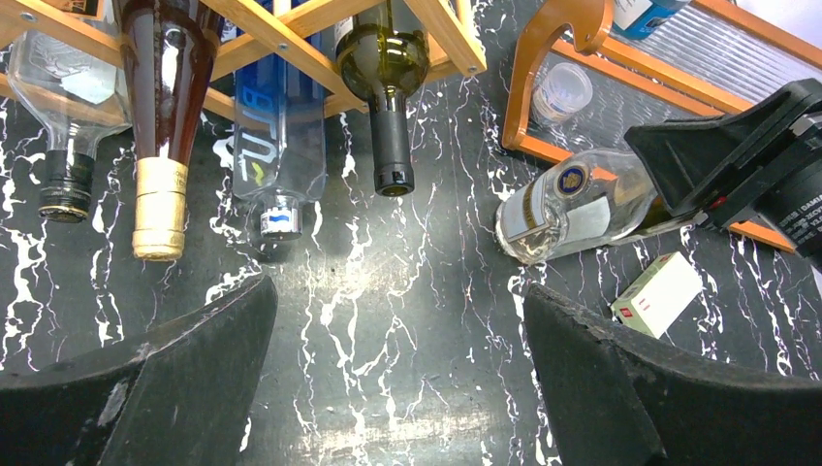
<question>Suppose the robot is aiming for the labelled bottle at pixel (581, 208) but is positioned above the wine bottle at pixel (384, 62) by mistake. To fix this, should it move left or right?</question>
<answer>Right</answer>
<question>If you cut the photo vertically between the wine bottle at pixel (384, 62) and the labelled bottle at pixel (581, 208), would the labelled bottle at pixel (581, 208) be on the right-hand piece?</question>
<answer>Yes</answer>
